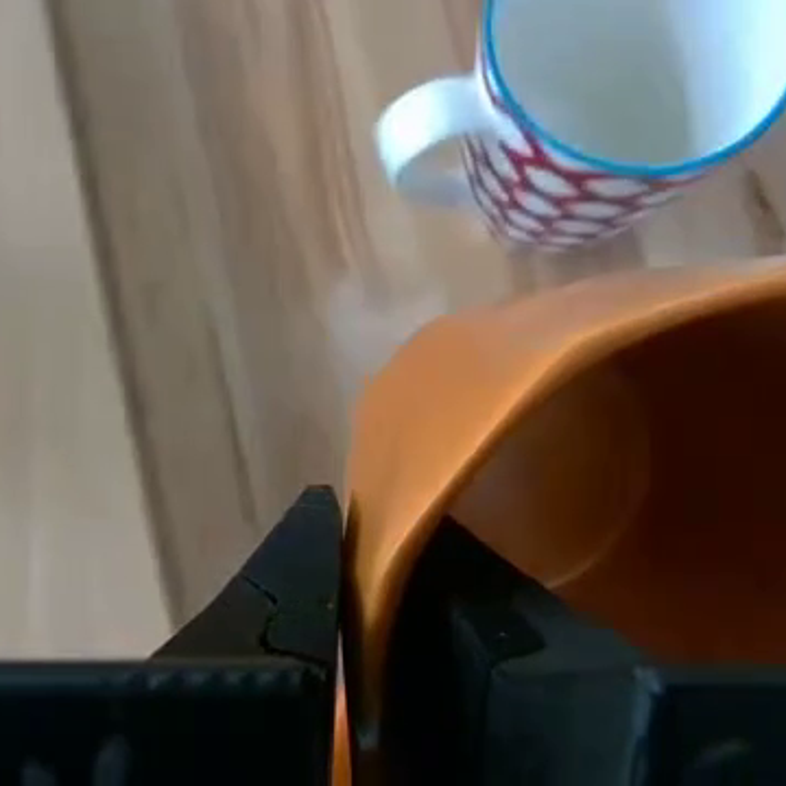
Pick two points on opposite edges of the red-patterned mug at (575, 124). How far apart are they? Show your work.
Physical size ≈ 10.3 cm
Endpoints: (378, 124), (771, 124)
Size in the image = 771 − 378 = 393 px
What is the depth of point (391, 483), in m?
0.08
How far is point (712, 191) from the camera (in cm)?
28.7
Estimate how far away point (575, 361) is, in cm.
6.7
